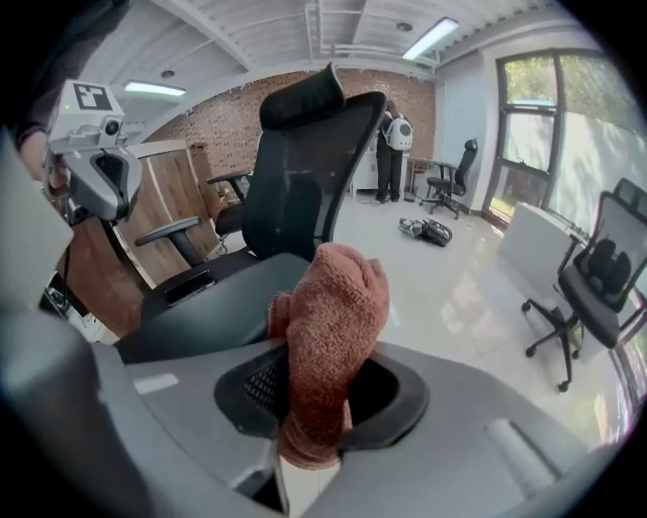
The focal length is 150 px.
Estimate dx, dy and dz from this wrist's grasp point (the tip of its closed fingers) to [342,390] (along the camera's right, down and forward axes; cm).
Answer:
(1.6, 1.1, -4.5)

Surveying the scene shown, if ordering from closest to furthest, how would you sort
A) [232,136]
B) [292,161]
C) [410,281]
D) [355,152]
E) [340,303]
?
[340,303], [355,152], [292,161], [410,281], [232,136]

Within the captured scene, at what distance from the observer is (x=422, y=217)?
1812 mm

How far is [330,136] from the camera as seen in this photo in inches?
13.66

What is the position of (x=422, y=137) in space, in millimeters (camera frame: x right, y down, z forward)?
(1945, -2468, 2251)

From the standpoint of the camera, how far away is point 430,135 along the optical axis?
2.204 metres

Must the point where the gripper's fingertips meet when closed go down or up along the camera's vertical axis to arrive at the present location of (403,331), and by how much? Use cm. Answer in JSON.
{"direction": "down", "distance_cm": 30.6}

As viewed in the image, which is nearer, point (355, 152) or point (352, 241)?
point (355, 152)

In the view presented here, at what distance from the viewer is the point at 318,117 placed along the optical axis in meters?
0.348

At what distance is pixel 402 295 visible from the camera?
0.859 metres

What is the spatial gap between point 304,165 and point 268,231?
244 millimetres

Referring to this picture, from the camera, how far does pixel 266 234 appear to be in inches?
20.08

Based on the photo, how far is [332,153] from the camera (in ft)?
1.156

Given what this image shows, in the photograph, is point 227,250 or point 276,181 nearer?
point 276,181

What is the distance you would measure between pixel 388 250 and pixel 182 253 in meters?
1.348

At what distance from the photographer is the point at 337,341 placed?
6.6cm

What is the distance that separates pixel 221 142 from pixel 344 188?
3.593m

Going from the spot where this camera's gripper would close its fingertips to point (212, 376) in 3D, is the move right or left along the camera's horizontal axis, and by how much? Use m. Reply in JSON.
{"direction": "left", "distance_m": 0.037}

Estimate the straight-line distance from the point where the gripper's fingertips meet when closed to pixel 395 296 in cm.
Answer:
88.6

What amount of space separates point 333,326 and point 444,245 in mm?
1615

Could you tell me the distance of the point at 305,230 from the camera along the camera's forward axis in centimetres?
41.0

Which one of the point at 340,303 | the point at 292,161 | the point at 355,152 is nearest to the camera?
the point at 340,303

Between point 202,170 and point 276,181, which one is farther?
point 202,170

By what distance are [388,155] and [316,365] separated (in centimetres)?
255.1

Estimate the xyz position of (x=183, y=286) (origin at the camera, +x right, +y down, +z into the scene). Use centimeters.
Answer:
(-45.0, 8.4, 38.1)

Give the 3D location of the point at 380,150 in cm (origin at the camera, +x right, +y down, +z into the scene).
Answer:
(80.8, -159.6, 186.1)

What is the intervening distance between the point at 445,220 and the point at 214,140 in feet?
14.133
